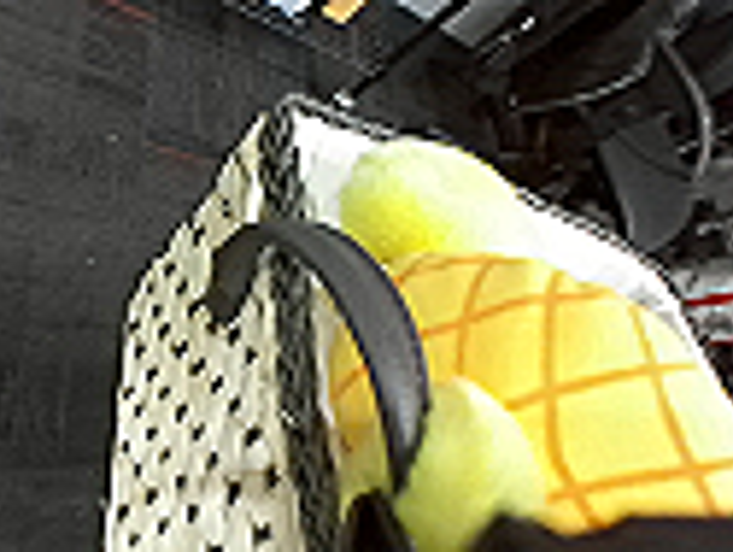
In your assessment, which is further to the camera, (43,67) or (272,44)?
(272,44)

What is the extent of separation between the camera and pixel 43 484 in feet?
0.876

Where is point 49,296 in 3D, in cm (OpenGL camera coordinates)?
(-19.0, -1.2, -30.0)

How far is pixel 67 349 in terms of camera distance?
0.297 metres

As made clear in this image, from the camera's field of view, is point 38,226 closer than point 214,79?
Yes

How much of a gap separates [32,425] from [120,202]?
155 millimetres

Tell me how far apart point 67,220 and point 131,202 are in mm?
47

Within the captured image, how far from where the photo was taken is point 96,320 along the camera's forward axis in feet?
1.032

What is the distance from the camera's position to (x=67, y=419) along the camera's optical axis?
0.285 meters

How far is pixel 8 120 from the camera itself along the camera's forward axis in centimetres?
31.6

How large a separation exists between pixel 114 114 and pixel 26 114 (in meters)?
0.059

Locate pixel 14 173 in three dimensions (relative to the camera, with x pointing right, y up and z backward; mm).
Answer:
(-217, 64, -308)

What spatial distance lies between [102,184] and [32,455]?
0.178 metres

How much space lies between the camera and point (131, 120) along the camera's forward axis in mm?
377

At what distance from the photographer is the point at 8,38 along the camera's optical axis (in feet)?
1.090

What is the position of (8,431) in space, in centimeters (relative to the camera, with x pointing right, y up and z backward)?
(-19.2, -8.4, -26.4)

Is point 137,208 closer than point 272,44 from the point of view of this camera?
Yes

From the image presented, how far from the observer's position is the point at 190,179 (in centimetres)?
39.6

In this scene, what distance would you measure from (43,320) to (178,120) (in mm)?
191

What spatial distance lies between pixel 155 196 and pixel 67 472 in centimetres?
19.3

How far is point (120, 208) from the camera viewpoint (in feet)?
1.145
